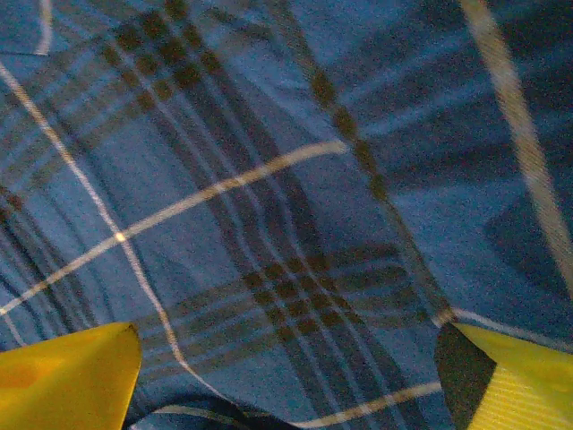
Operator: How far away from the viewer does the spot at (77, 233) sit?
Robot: 16.2 cm
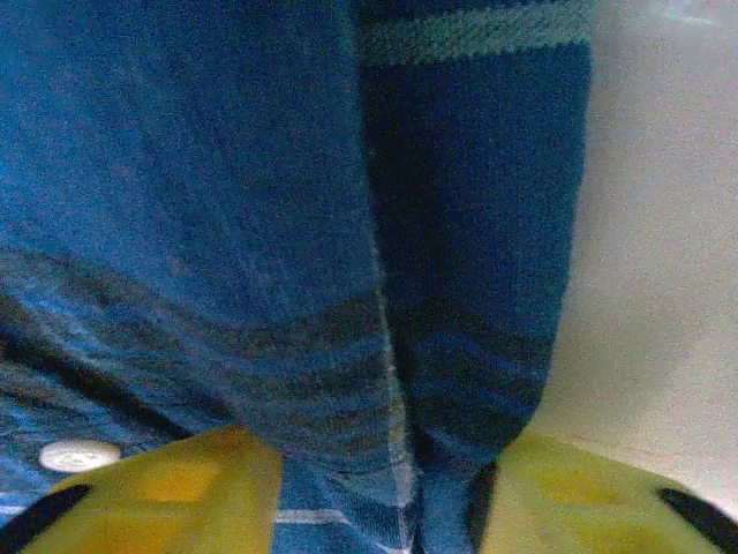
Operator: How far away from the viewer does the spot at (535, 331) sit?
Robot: 6.3 cm
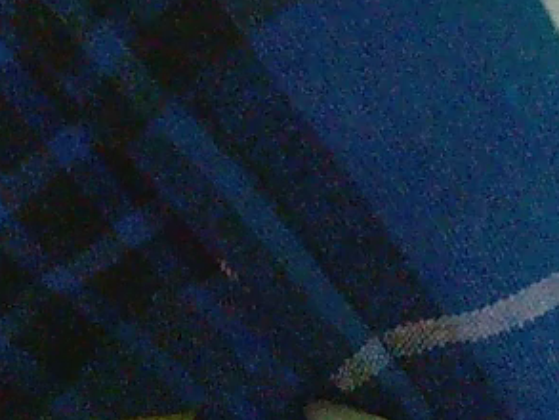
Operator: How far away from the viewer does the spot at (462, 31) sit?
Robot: 7.0 cm
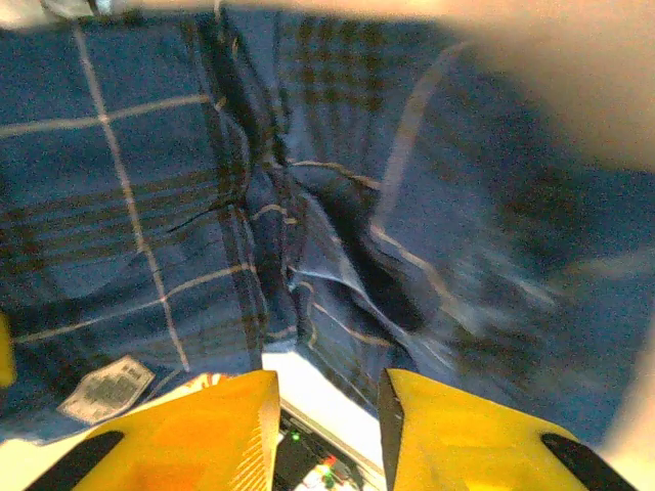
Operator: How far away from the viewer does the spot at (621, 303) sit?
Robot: 12.6 cm
